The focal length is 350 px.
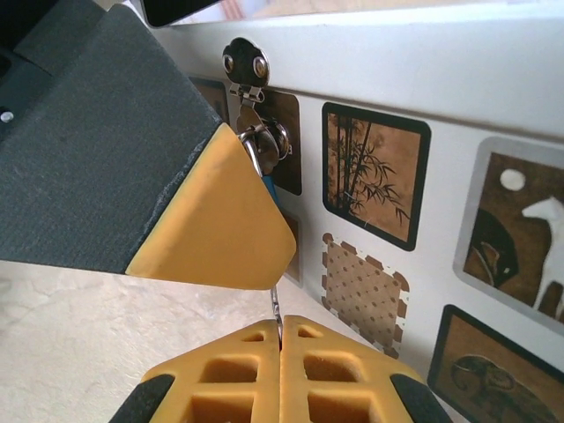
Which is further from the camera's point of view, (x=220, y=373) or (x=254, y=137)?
(x=254, y=137)

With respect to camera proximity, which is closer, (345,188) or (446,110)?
(446,110)

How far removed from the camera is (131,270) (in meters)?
0.066

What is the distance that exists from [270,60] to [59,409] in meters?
0.260

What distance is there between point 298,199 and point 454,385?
0.058 metres

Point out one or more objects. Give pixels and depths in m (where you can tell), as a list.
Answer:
- key (275, 303)
- white box (493, 98): 0.049 m

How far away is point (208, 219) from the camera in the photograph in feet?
0.238

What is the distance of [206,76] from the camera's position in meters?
0.109

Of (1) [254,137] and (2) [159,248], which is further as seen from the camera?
(1) [254,137]

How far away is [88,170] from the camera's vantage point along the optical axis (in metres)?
0.065

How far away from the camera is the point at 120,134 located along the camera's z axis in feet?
0.222

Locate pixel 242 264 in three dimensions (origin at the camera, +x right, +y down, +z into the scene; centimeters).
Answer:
(-0.9, 1.3, 8.2)

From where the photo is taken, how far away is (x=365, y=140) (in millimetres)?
71

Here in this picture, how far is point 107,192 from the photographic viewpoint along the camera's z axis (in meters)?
0.066

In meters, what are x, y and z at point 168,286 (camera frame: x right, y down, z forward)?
(-0.083, 0.058, 0.257)

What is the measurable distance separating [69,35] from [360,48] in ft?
0.192

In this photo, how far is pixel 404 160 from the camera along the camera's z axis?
2.58 inches

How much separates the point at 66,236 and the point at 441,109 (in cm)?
6.9
